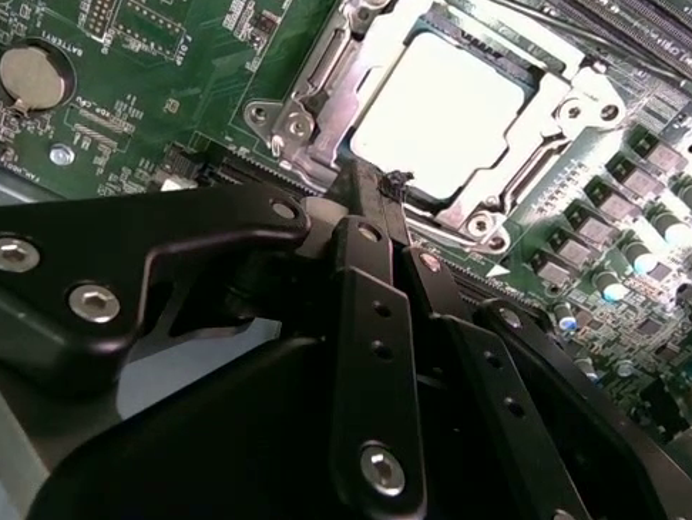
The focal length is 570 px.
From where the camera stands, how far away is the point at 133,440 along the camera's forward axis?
0.062 meters

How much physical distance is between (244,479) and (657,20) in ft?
0.534

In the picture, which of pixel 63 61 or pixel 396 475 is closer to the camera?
pixel 396 475

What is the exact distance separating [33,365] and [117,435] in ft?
0.046

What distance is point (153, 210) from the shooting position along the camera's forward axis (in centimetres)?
9.0

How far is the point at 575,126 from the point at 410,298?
0.095 m

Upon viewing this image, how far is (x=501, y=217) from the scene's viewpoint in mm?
191

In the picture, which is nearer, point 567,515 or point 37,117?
point 567,515

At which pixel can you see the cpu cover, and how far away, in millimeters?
[335, 53], 159 millimeters

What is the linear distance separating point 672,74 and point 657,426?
0.477 ft

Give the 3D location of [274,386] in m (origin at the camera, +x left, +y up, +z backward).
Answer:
(0.010, -0.017, -0.078)

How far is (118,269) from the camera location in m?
0.076

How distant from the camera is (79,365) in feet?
0.214

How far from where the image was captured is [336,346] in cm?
8.0

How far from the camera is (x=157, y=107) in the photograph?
6.93 inches

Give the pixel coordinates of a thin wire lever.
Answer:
(538, 17)

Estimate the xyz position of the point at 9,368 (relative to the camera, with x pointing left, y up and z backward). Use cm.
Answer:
(4.1, -1.3, -6.7)

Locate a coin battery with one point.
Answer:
[34,74]

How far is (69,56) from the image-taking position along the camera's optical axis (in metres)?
0.167

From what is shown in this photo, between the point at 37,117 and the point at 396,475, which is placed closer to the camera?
the point at 396,475
